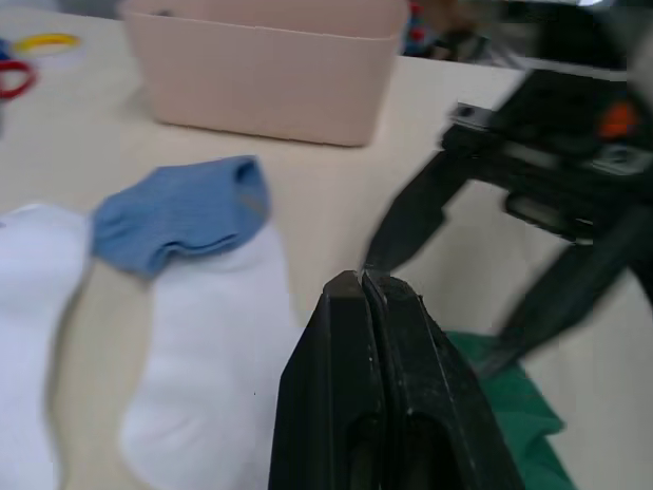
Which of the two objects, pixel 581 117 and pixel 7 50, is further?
pixel 7 50

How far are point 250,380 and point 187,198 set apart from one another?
13.4 centimetres

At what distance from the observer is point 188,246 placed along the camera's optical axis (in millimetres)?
245

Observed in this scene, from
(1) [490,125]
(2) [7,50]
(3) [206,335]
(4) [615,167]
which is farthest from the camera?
(2) [7,50]

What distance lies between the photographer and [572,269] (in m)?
0.12

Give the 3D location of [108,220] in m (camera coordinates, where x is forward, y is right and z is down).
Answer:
(0.264, -0.140, -0.016)

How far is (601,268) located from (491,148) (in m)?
0.06

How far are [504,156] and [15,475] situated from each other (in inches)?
8.88

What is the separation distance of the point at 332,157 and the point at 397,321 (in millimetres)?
304

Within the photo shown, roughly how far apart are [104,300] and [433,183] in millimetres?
192

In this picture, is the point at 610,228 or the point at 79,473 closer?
the point at 610,228

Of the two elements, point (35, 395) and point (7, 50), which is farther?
point (7, 50)

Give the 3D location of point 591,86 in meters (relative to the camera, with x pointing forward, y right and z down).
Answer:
(0.130, 0.084, -0.050)

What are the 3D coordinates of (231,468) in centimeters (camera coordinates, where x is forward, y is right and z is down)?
(16.8, -3.9, 9.1)

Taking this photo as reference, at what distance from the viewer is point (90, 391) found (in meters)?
0.20

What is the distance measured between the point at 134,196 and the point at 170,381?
142 mm

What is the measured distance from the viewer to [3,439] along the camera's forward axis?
170 mm

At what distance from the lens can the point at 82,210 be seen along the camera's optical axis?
296 mm

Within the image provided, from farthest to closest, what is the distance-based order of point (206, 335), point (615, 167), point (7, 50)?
point (7, 50), point (206, 335), point (615, 167)

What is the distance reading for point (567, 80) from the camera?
0.447 ft

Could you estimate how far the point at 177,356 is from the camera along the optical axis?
0.672 ft

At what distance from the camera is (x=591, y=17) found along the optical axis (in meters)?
0.12

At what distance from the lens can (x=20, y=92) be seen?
0.42m
